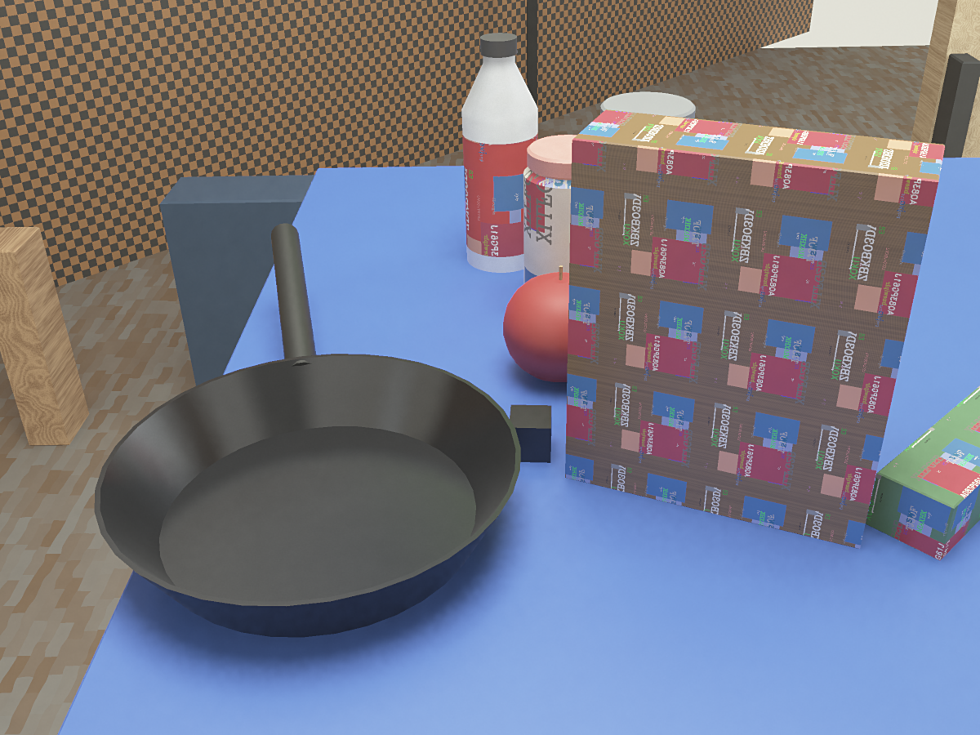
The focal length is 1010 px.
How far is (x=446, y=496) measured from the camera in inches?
24.28

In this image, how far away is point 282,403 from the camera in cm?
67.9

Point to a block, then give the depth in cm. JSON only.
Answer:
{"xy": [533, 431], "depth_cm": 63.9}

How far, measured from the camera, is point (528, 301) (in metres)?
0.700

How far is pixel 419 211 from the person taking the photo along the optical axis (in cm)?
102.3

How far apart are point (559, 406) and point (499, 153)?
0.246 meters

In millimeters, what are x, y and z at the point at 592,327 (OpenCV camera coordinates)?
(58, -22, 574)

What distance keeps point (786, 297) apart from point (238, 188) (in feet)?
5.547

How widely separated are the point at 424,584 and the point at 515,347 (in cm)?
23.2

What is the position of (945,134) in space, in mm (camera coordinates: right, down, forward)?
(1183, -606, 2637)

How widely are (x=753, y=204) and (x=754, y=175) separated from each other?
0.015m

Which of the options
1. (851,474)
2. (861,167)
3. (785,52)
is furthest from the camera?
(785,52)

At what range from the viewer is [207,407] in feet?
2.147

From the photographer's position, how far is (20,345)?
2041mm

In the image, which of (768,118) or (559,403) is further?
(768,118)

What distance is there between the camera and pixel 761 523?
592mm

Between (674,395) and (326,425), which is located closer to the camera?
(674,395)

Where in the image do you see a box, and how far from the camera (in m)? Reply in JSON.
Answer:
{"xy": [741, 314], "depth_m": 0.533}

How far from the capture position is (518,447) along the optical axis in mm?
588
